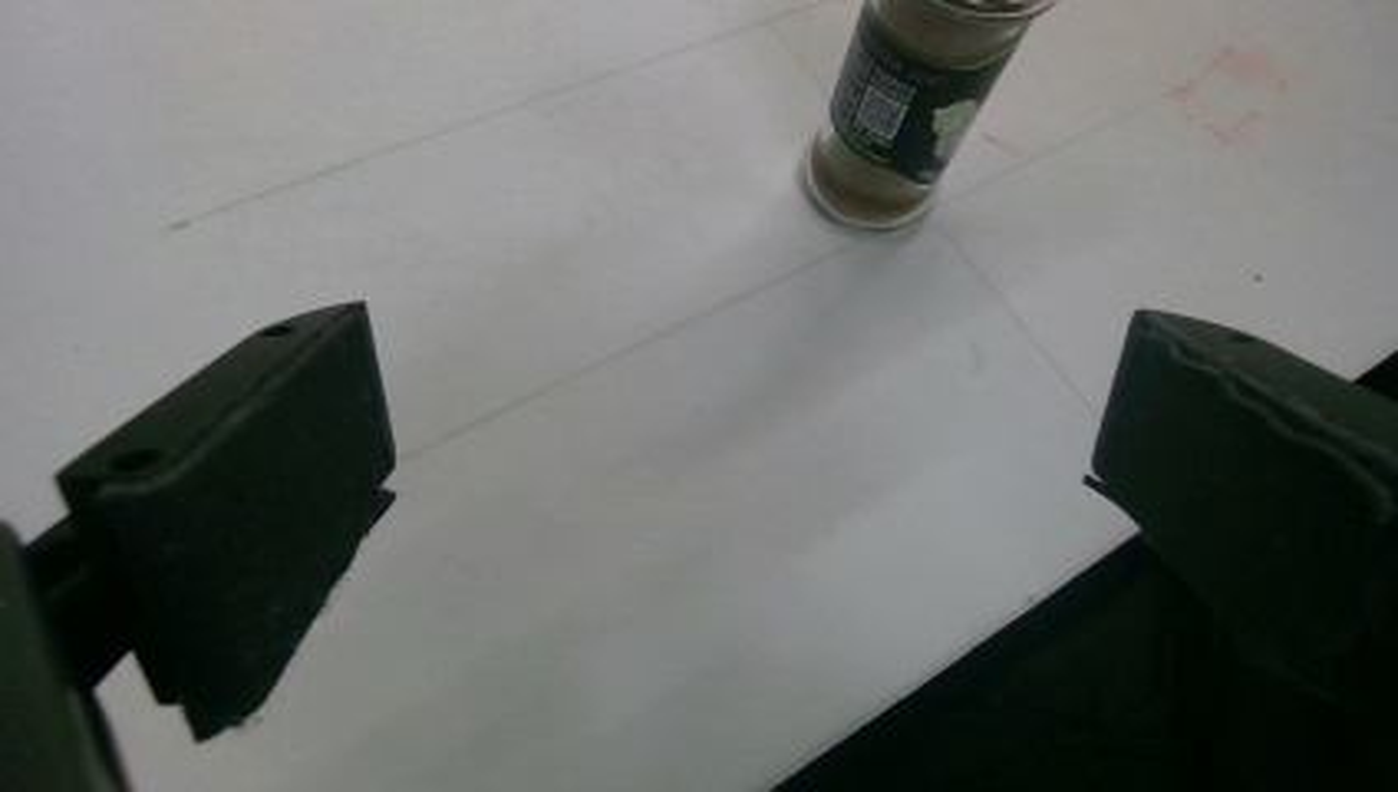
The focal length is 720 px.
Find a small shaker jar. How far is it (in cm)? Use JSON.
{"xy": [928, 44], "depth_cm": 15.8}
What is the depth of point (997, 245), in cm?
21.5
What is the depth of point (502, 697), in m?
0.151
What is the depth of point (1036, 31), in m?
0.257
